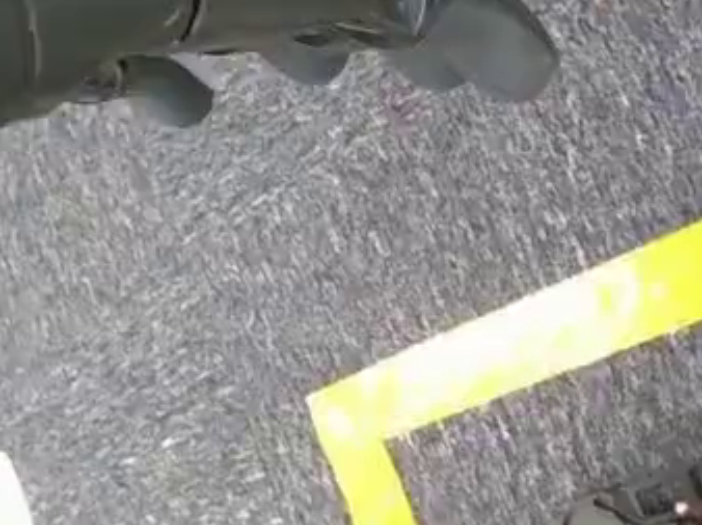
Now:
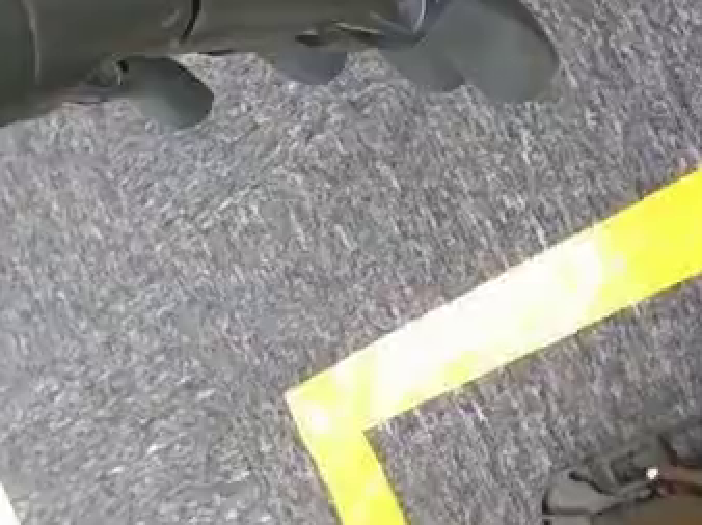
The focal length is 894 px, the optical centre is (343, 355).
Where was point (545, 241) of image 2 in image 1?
[584, 262]
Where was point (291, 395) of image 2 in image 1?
[313, 398]
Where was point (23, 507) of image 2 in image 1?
[33, 490]
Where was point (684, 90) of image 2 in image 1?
out of view
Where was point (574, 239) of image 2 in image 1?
[614, 262]
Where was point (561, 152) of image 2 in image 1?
[607, 172]
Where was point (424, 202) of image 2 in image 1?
[463, 213]
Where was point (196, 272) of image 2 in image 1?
[224, 268]
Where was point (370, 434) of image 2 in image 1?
[390, 444]
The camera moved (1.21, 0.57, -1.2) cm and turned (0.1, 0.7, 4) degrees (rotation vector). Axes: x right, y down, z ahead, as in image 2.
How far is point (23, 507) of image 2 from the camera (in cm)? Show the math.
In image 1: (33, 490)
Lens distortion: small
Corrected for the turn = (33, 490) rotated by (-0.1, -0.7, -4) degrees = (31, 514)
Disparity in x = 31 − 23 = 8 px, too small to triangulate
Depth by eye ≈ 100.6 cm
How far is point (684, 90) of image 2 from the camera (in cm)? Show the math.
In image 1: out of view, so can't triangulate
Depth by eye ≈ 60.2 cm
